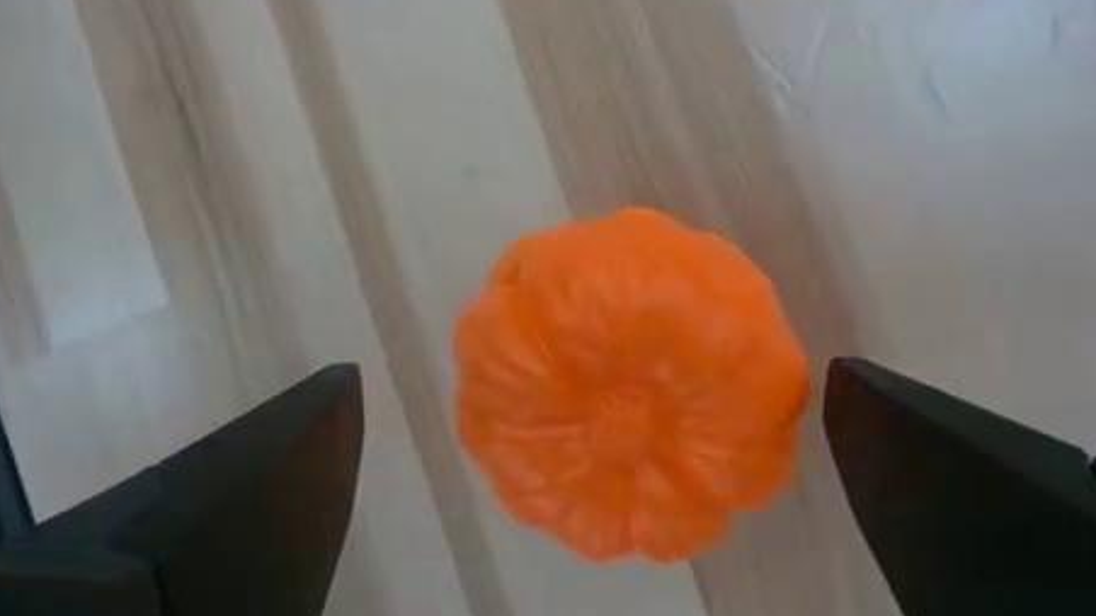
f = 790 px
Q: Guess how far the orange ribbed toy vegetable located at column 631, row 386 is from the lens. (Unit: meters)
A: Roughly 0.104 m.
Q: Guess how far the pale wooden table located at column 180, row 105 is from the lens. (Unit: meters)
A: Roughly 0.162 m.
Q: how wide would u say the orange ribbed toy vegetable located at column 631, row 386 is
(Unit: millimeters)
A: roughly 49 mm
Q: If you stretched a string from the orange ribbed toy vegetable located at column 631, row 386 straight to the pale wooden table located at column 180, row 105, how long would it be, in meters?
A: I'd say 0.113 m.
